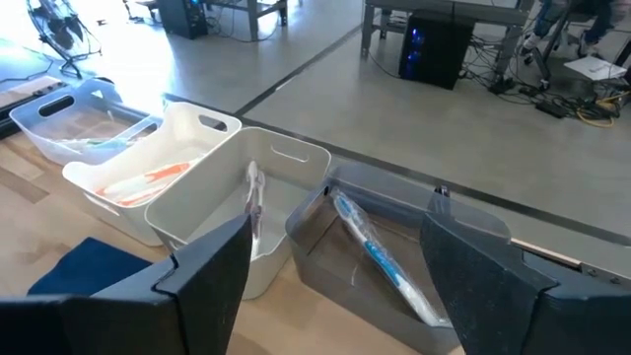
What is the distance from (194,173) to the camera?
38.1 cm

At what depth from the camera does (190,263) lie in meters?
0.070

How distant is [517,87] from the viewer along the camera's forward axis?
2573 millimetres

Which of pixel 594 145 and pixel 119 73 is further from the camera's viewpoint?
pixel 119 73

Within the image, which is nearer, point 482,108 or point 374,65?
point 482,108

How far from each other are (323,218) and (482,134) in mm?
2042

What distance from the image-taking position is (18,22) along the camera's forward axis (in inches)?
114.75

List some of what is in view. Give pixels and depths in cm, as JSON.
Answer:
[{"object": "grey bin", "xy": [344, 261], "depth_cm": 37.4}]

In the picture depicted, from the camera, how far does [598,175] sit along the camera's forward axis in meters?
1.801

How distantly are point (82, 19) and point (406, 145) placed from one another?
335.3cm

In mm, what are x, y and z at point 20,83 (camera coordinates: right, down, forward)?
(-2288, -708, 2475)

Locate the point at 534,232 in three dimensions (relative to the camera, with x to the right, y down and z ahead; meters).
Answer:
(1.034, 0.271, 1.488)

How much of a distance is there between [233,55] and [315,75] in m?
0.849

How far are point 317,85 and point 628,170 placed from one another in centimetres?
203.8

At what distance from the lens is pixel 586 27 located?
271.9 centimetres

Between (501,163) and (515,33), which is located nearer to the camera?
(501,163)

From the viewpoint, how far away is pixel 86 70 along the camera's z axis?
2.659 m

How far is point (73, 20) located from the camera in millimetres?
2750
